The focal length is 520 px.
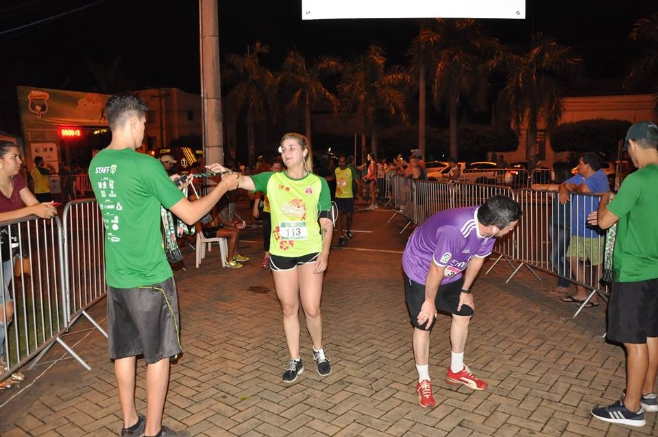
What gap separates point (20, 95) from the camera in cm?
2261

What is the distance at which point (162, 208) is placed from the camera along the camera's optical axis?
399 cm

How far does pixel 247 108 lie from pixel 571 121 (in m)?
28.0

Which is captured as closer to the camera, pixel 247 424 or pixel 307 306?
pixel 247 424

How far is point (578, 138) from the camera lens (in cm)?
4334

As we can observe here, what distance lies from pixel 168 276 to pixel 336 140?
2033 inches

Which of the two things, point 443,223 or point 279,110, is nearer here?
point 443,223

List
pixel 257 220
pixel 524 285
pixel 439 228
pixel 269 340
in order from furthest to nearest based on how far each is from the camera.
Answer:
pixel 257 220 > pixel 524 285 > pixel 269 340 > pixel 439 228

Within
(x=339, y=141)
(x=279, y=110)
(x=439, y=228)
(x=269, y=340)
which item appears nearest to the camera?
(x=439, y=228)

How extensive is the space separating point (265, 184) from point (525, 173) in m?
22.6

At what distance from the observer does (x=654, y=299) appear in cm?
377

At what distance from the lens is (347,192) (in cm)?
1228

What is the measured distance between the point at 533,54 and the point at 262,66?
67.9 ft

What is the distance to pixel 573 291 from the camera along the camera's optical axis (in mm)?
7473

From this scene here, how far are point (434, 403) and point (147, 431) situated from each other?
2164 millimetres

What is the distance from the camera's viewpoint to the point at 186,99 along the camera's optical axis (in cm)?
5091

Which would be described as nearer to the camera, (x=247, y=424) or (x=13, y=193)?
(x=247, y=424)

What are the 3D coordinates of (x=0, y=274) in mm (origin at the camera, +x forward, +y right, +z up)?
(4258, -2672, -457)

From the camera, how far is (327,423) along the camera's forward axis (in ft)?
12.9

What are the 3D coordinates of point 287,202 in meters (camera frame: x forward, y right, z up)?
(4.43, -0.35, 0.14)

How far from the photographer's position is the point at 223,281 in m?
8.45

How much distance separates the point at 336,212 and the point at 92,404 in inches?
259

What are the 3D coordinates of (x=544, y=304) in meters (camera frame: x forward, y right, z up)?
(7.03, 2.89, -1.15)
